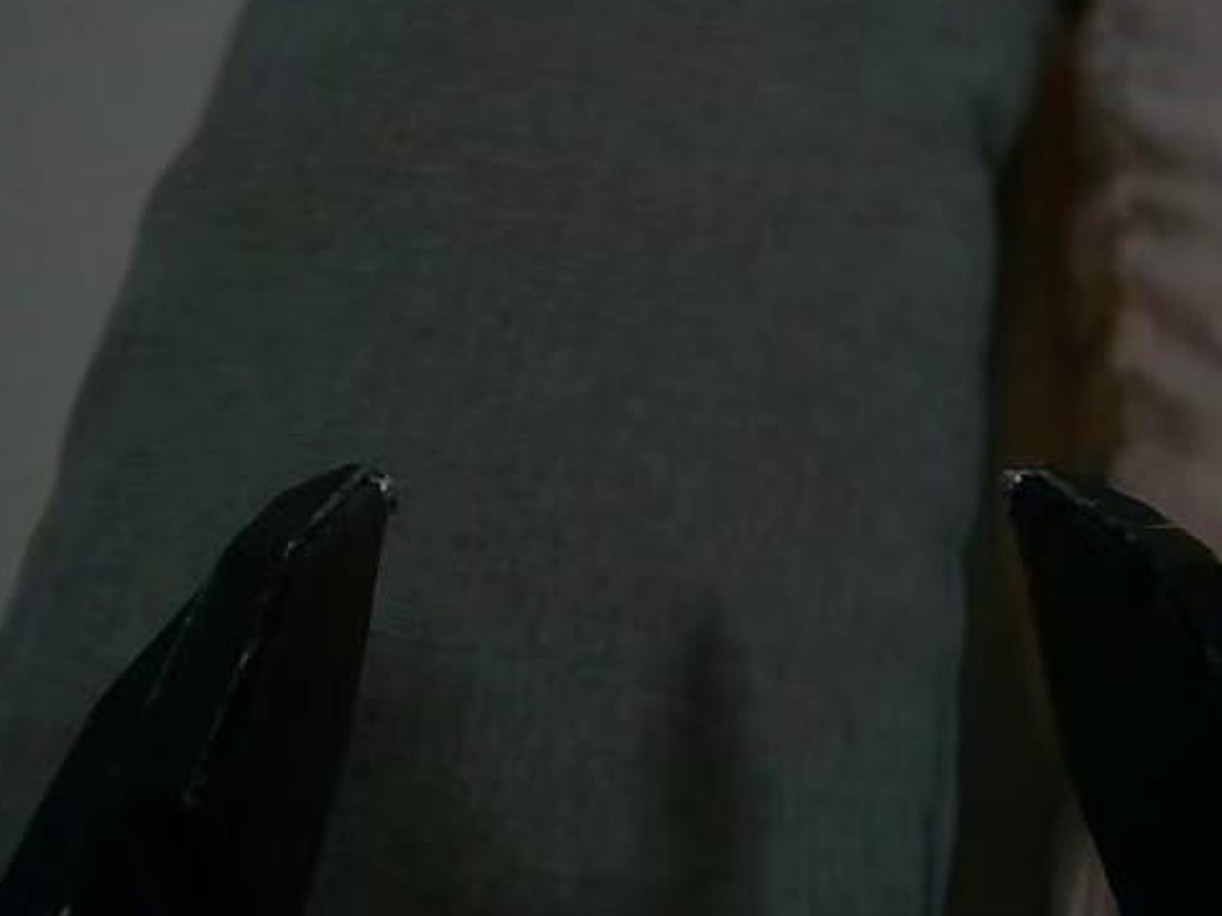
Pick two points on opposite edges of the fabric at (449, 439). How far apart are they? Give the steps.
Real span ≈ 21.9 cm
Opposite edges: (83, 396), (973, 502)
Span in pixels = √((973 - 83)² + (502 - 396)²) = 896 px
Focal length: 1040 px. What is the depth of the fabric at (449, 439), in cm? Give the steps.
Distance from the camera = focal length × real span / span in pixels = 1040 × 21.9 / 896 = 25.4 cm
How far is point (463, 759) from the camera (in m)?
0.206
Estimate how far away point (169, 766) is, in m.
0.068
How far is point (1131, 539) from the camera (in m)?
0.088
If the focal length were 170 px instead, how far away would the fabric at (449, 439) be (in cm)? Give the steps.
Distance from the camera = focal length × real span / span in pixels = 170 × 21.9 / 896 = 4.2 cm
